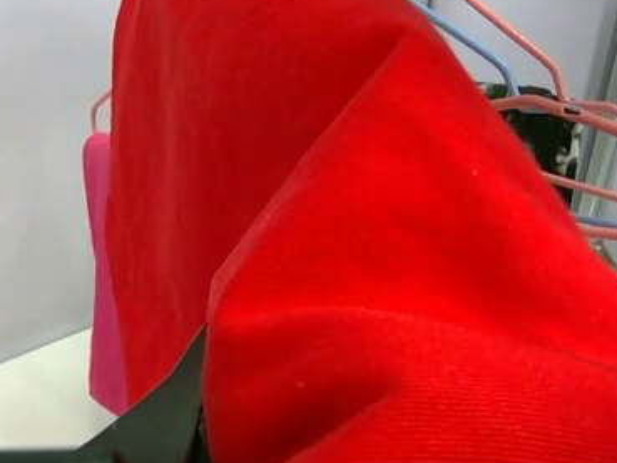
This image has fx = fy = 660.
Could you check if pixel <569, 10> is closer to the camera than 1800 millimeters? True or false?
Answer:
True.
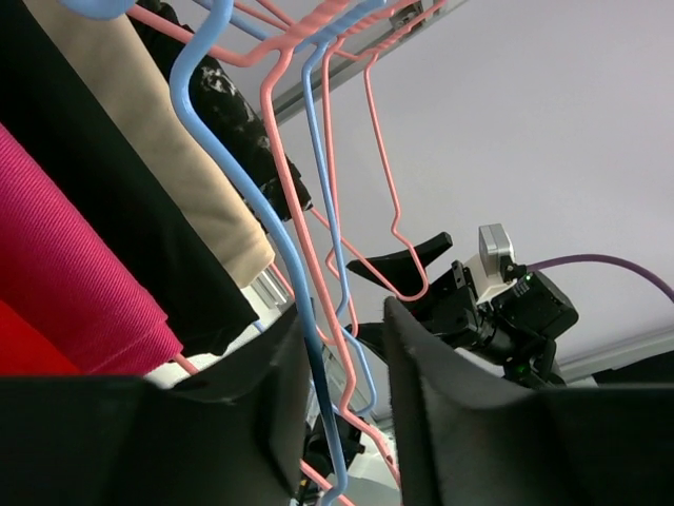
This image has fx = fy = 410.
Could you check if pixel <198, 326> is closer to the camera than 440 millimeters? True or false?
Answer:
True.
